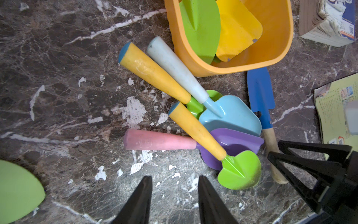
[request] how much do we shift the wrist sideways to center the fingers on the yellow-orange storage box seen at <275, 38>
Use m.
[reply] Right: 0.146 metres.
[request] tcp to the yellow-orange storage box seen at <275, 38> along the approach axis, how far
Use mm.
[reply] 144 millimetres.
